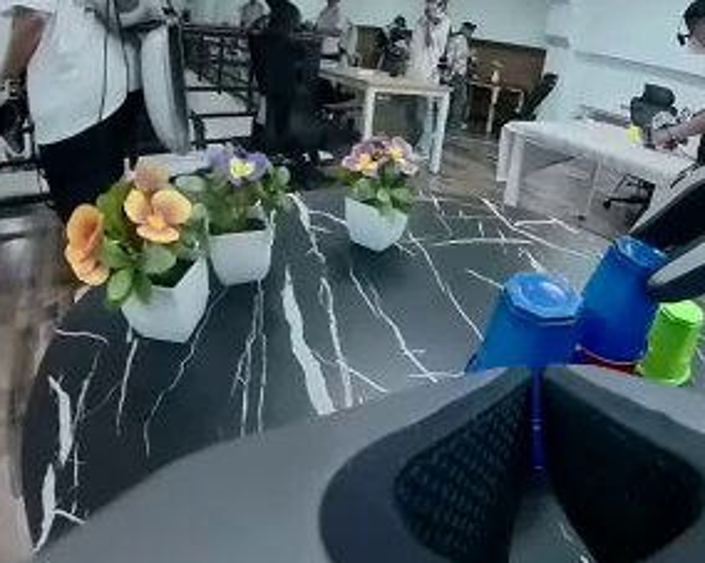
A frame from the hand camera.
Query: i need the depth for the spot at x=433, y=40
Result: The spot at x=433, y=40 sits about 2.692 meters away.
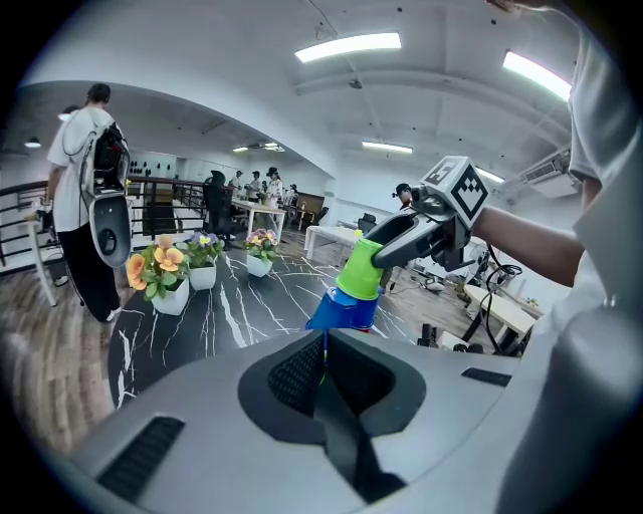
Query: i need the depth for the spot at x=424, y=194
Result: The spot at x=424, y=194 sits about 0.197 meters away.
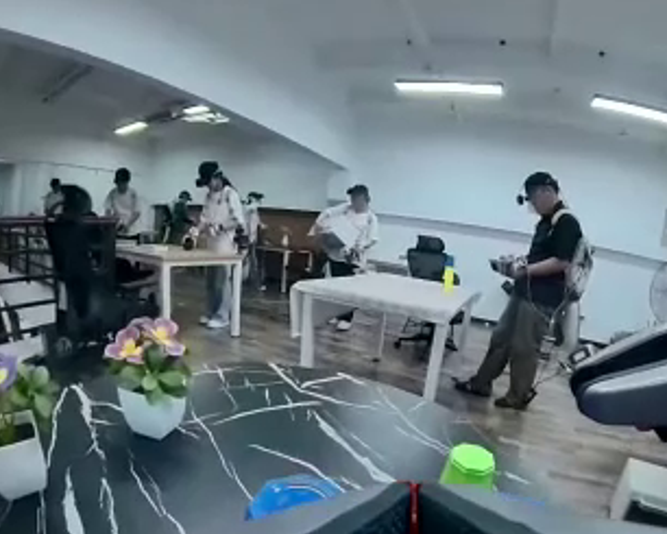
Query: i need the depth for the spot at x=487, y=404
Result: The spot at x=487, y=404 sits about 2.024 meters away.
